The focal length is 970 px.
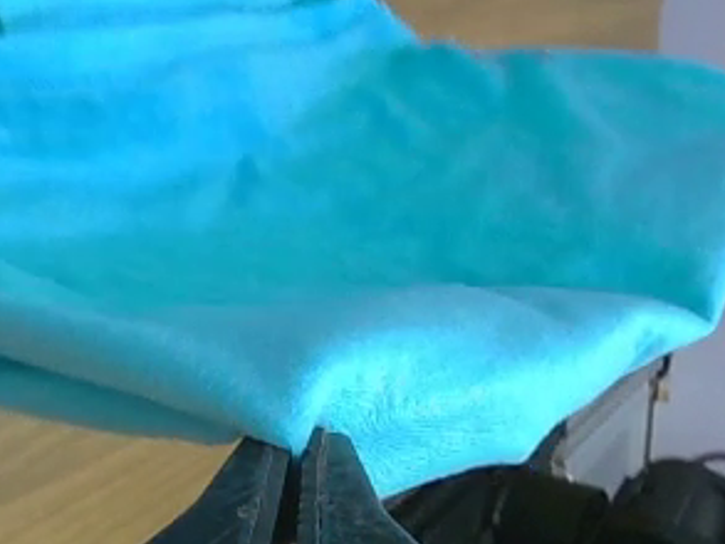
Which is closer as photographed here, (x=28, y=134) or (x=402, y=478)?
(x=402, y=478)

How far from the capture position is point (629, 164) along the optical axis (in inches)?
10.88

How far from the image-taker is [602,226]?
0.257 meters

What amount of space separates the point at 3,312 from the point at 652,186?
0.173 metres

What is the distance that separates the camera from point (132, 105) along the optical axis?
0.284 meters

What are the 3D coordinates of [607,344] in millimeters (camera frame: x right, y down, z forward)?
(49, 15, 193)

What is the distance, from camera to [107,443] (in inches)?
12.64

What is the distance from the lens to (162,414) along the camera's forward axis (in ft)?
0.520

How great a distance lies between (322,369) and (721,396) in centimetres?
76.9

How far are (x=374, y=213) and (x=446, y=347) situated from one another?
0.395 ft

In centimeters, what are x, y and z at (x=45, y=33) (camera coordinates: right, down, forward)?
(-8.5, -6.4, 26.3)

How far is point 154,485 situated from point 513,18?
0.324 metres

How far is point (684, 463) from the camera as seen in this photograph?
21.73 inches

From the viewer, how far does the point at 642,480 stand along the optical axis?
54.8cm

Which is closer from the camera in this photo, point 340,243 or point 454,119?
point 340,243

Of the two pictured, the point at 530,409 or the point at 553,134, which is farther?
the point at 553,134

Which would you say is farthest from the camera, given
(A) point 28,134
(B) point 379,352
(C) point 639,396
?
(C) point 639,396

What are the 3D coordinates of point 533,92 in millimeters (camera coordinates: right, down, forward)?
(54, -56, 312)

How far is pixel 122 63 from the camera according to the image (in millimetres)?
284

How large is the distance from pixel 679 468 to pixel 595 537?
0.210ft

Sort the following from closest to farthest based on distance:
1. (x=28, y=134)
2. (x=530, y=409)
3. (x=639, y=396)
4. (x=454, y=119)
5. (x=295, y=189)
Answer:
(x=530, y=409) < (x=28, y=134) < (x=295, y=189) < (x=454, y=119) < (x=639, y=396)

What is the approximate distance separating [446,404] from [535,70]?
0.612 ft

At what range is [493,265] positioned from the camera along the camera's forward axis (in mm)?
254
